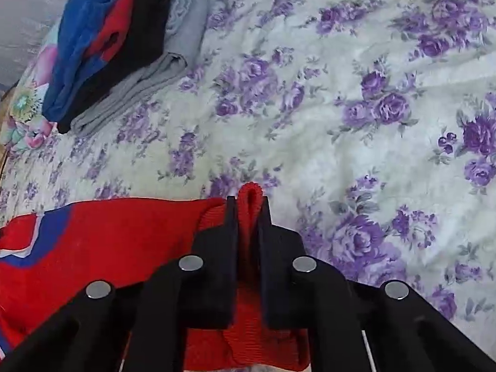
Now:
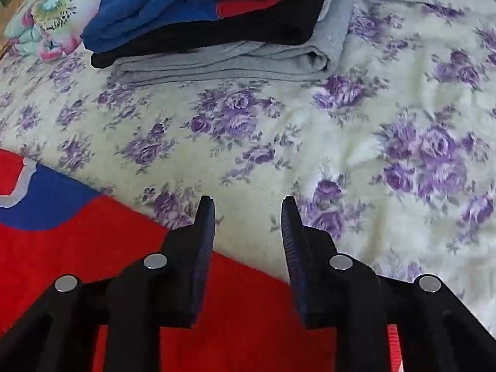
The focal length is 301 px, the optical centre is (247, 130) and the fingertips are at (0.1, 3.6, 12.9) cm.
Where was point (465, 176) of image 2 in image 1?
[277, 81]
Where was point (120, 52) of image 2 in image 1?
[70, 114]
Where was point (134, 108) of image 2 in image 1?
[89, 148]
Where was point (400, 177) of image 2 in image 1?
[227, 106]
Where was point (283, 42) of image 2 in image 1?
[154, 60]
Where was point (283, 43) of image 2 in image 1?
[154, 61]
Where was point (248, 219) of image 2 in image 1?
[144, 177]
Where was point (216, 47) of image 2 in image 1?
[120, 83]
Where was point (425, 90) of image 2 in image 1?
[247, 39]
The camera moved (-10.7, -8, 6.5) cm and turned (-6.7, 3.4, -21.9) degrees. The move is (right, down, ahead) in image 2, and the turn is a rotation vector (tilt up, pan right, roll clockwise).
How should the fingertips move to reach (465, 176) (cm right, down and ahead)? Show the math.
Match in image 1: (277, 81)
Lens distortion: too large to triangulate
Depth ≈ 14.7 cm
Right of the camera ≈ 13.3 cm
Down from the camera ≈ 2.8 cm
Offset = (right, down, depth) - fingertips = (13.3, 2.8, 14.7) - (0.1, 3.6, 12.9) = (13.2, -0.8, 1.8) cm
Is that point where the fingertips would close? no
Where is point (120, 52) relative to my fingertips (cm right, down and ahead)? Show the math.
Match in image 1: (70, 114)
Lens distortion: too large to triangulate
Depth ≈ 28.0 cm
Right of the camera ≈ -13.0 cm
Down from the camera ≈ -8.0 cm
Offset = (right, down, depth) - fingertips = (-13.0, -8.0, 28.0) - (0.1, 3.6, 12.9) = (-13.1, -11.6, 15.1) cm
Is that point where the fingertips would close? no
